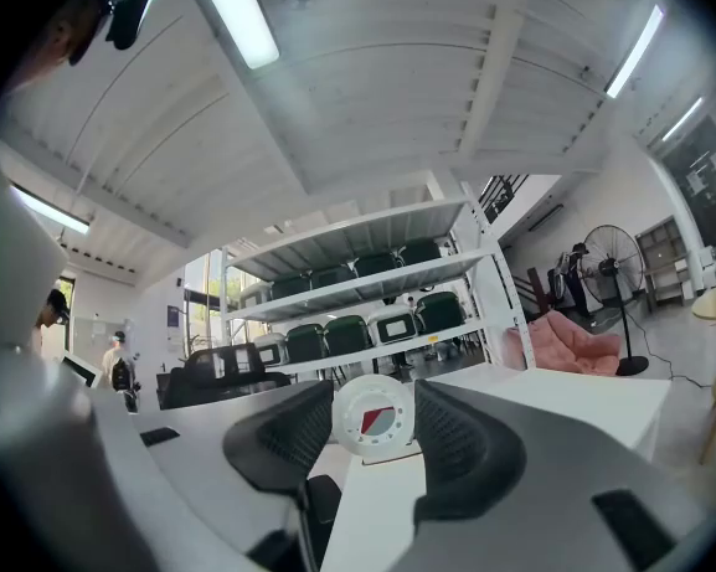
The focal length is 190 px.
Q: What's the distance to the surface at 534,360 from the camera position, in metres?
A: Approximately 0.867 m.
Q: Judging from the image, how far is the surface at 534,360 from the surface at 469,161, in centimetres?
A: That's roughly 234.3 cm.
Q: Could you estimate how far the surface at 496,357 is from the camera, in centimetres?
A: Its depth is about 138.6 cm.
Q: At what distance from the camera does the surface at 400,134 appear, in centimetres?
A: 170.6 cm, roughly.
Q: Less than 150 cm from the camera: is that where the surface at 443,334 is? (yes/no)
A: Yes.
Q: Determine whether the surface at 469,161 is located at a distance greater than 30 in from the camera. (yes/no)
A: Yes.
